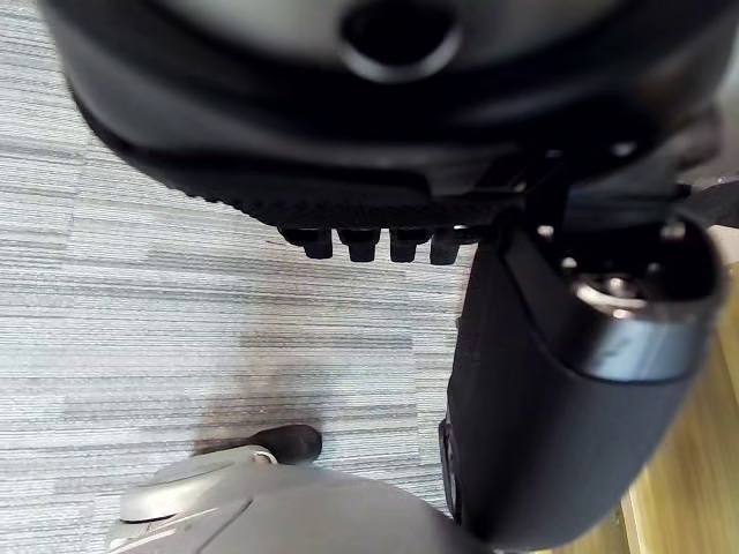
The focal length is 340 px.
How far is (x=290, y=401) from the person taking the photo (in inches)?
21.24

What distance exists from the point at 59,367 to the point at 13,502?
172mm

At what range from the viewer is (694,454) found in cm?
38.0

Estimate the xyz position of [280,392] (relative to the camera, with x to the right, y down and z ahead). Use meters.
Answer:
(-0.164, 0.152, 0.538)

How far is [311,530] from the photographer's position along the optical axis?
7.7 cm

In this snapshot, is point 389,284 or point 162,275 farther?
point 389,284

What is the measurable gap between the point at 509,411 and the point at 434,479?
60.8 cm

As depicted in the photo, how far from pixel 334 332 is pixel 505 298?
21.36 inches

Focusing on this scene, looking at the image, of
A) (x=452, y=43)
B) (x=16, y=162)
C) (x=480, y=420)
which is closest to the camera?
(x=452, y=43)

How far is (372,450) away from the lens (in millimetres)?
561

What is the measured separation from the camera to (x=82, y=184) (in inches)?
20.22

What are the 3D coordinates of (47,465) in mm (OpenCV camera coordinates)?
(-436, 220, 435)

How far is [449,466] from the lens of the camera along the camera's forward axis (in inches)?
3.04

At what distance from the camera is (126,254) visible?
0.512 metres

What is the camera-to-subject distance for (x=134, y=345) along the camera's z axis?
1.619ft

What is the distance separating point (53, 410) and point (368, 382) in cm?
43.3

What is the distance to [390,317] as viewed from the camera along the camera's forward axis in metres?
0.621

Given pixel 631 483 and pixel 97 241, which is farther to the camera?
pixel 97 241

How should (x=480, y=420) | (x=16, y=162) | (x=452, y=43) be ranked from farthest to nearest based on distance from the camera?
(x=16, y=162)
(x=480, y=420)
(x=452, y=43)

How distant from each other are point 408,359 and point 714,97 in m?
0.592

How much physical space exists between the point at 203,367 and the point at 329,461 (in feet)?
0.787

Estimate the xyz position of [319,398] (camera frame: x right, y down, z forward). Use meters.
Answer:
(-0.106, 0.166, 0.554)

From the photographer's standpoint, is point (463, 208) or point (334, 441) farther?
point (334, 441)
